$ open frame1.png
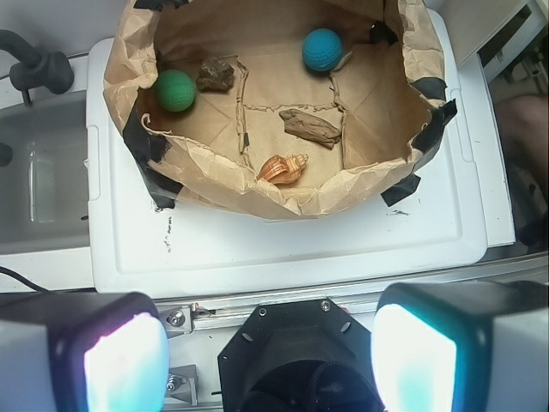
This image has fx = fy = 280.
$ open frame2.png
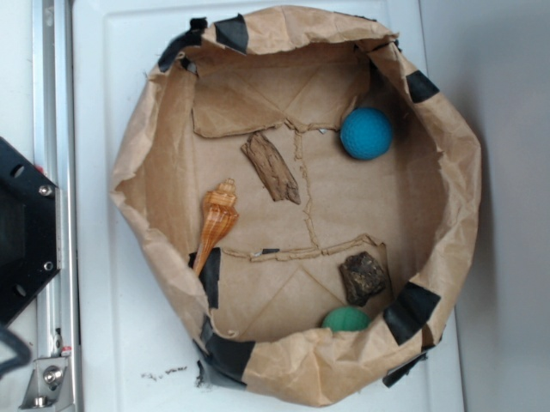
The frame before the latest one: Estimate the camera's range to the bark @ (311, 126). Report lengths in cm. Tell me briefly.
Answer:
Maybe 29.3 centimeters.
